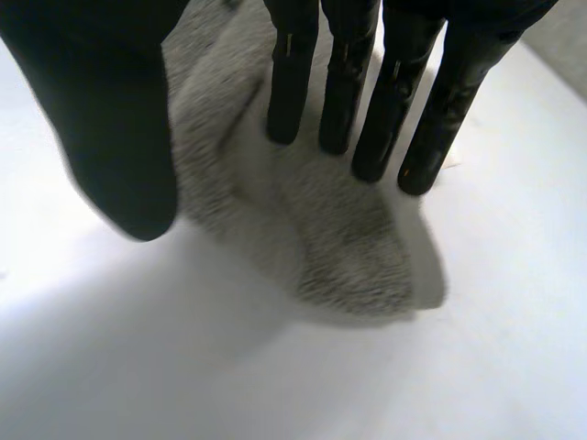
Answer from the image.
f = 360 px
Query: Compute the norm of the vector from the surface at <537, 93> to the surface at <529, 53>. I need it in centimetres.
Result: about 11.1cm
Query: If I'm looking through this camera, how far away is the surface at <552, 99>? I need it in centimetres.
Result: about 50.3cm
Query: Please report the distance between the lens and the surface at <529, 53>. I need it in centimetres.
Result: about 56.2cm
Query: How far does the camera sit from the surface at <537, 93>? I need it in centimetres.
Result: about 49.7cm
